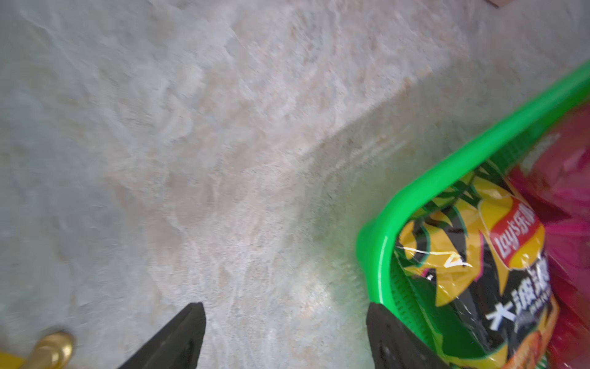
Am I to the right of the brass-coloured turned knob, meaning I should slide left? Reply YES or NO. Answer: YES.
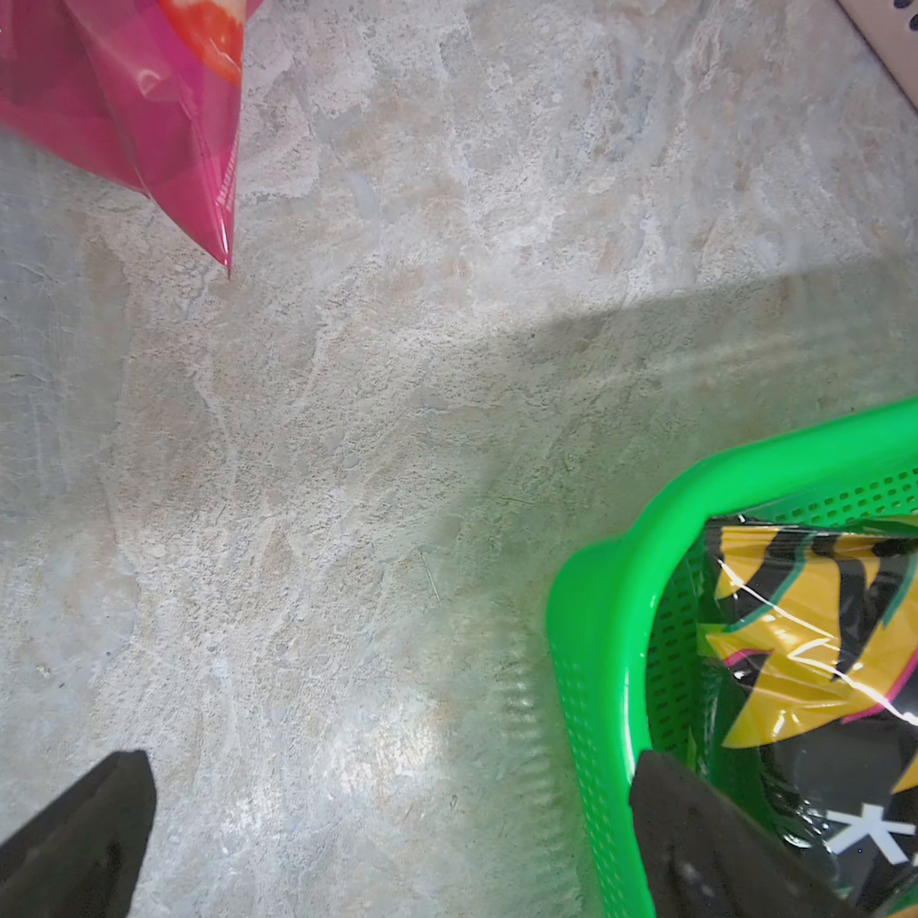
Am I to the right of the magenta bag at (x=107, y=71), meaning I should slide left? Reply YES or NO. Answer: YES.
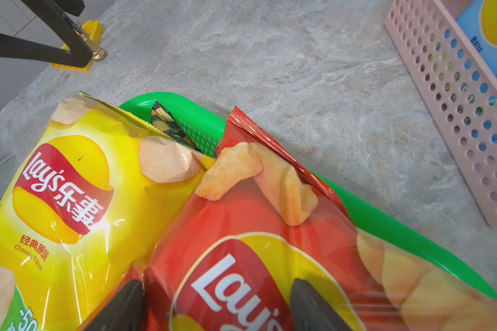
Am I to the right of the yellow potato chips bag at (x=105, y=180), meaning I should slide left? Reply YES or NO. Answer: YES.
